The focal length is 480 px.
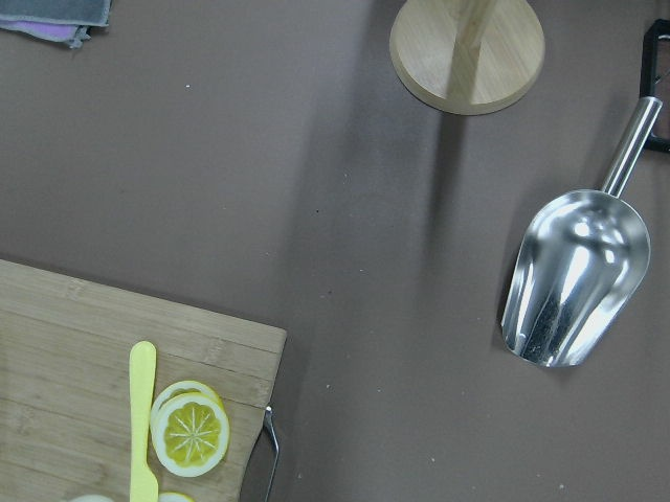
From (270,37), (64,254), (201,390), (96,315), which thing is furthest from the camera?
(270,37)

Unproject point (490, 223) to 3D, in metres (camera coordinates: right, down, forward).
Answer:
(0.139, -0.024, 0.438)

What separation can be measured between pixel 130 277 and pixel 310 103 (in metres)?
0.23

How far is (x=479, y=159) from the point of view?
1.486 feet

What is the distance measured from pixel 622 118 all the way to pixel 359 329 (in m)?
0.32

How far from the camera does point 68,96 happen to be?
1.570ft

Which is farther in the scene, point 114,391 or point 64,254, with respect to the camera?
point 64,254

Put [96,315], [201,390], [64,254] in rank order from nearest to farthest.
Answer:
1. [201,390]
2. [96,315]
3. [64,254]

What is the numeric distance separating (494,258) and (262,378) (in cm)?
22.6

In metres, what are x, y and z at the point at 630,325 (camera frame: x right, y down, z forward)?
(0.252, 0.065, 0.413)

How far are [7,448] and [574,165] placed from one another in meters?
0.54

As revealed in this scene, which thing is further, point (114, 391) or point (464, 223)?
point (464, 223)

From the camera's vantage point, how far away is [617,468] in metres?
0.39

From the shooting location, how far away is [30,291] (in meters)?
0.42

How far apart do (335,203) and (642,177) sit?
0.928 feet

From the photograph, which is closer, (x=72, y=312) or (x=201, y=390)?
(x=201, y=390)

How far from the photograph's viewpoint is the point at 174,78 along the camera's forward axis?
481 mm

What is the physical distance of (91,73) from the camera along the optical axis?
1.588 feet

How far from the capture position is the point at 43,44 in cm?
49.4

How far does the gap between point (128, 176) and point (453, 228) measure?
0.31 m

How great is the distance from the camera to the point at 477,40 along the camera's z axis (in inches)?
18.17

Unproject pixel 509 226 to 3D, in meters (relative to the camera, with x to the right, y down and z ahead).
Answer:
(0.156, -0.021, 0.437)

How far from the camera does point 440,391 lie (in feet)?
1.33
